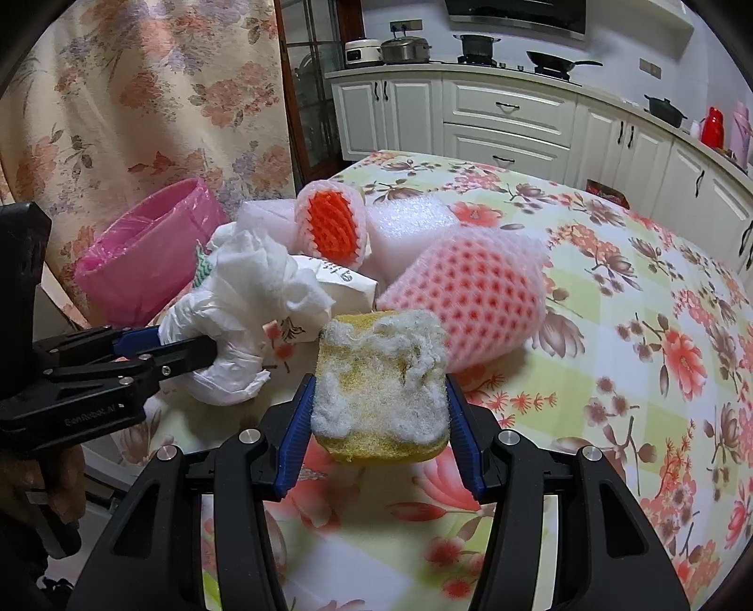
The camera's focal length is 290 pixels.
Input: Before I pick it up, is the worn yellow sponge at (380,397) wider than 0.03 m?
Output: Yes.
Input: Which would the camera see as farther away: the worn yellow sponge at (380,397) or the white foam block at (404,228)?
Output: The white foam block.
